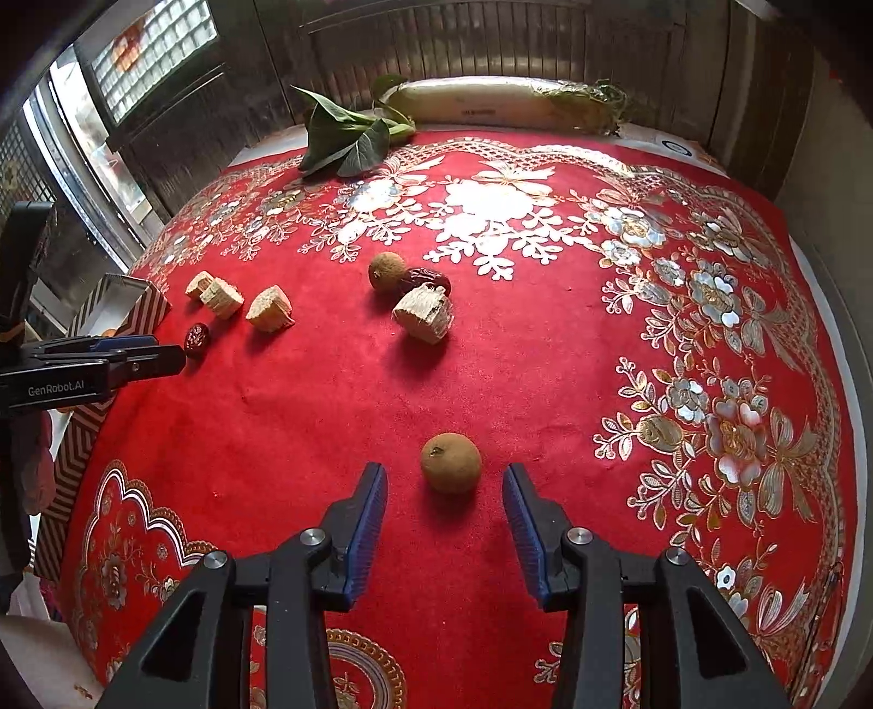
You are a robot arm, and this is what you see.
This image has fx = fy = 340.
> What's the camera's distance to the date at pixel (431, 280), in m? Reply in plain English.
In this image, the depth of the date at pixel (431, 280) is roughly 0.176 m.
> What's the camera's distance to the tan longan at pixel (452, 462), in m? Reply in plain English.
In this image, the depth of the tan longan at pixel (452, 462) is roughly 0.125 m.
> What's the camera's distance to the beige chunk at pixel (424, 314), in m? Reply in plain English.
In this image, the depth of the beige chunk at pixel (424, 314) is roughly 0.156 m.
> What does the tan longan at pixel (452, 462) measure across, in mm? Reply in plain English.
The width of the tan longan at pixel (452, 462) is 24 mm.
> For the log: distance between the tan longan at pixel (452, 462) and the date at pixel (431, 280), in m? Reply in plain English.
As the crow flies, the tan longan at pixel (452, 462) to the date at pixel (431, 280) is 0.101 m.
